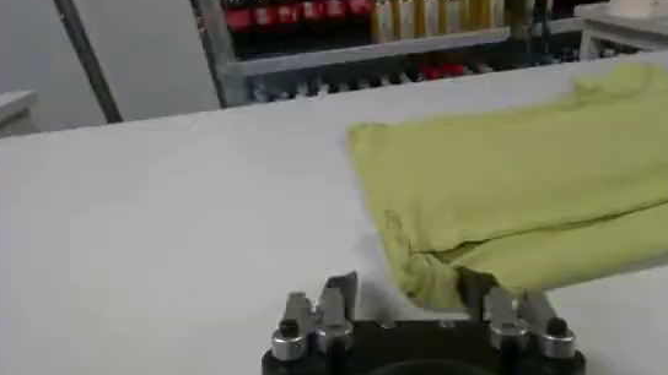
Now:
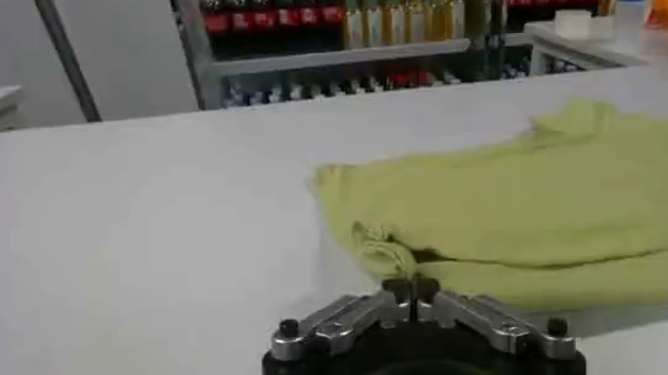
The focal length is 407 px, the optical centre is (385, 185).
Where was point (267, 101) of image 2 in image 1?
[291, 98]
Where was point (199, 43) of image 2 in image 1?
[220, 43]
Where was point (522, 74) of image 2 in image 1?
[567, 62]
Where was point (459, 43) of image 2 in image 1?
[499, 32]
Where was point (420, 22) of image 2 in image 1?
[455, 11]
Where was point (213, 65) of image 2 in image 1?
[235, 65]
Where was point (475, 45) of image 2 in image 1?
[517, 35]
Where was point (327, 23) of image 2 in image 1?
[355, 16]
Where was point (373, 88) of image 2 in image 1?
[405, 82]
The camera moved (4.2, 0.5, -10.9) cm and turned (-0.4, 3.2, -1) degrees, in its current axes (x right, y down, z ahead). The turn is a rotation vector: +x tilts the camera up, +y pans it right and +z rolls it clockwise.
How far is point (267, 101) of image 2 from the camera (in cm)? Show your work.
In image 1: (291, 98)
Lens distortion: small
Corrected for the turn = (291, 98) rotated by (0.4, -3.2, 1) degrees = (268, 92)
Shift in y = 92 - 101 = -9 px, too small to triangulate
Estimated depth ~ 142.7 cm
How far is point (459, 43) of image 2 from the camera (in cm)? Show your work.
In image 1: (499, 32)
Lens distortion: small
Corrected for the turn = (499, 32) rotated by (0.4, -3.2, 1) degrees = (478, 33)
Shift in x = 478 - 459 = 19 px
Pixels from centre = 478 - 385 = 93 px
Depth = (focal length * move right - pixels from centre * move ahead) / shift = (407 * 4.2 - 93 * (-10.9)) / 19 = (1709.4 - (-1013.7)) / 19 = 2723.1 / 19 = 143.3 cm
